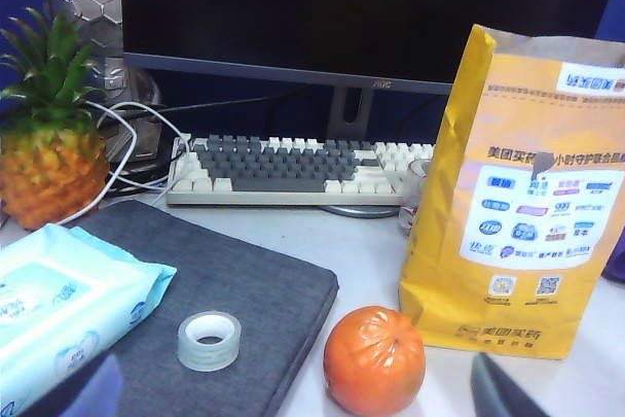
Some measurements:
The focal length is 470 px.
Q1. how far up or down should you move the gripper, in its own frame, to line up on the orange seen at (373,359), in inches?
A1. 7.7in down

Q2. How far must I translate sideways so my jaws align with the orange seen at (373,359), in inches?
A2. 1.3in right

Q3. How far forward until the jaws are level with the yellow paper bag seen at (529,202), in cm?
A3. about 22.8cm

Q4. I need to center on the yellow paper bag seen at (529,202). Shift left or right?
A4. right

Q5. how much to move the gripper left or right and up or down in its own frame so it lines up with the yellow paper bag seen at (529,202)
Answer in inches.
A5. 5.9in right / 4.3in down

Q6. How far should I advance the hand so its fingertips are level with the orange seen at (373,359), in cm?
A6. about 15.8cm

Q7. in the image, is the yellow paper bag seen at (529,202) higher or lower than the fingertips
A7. higher

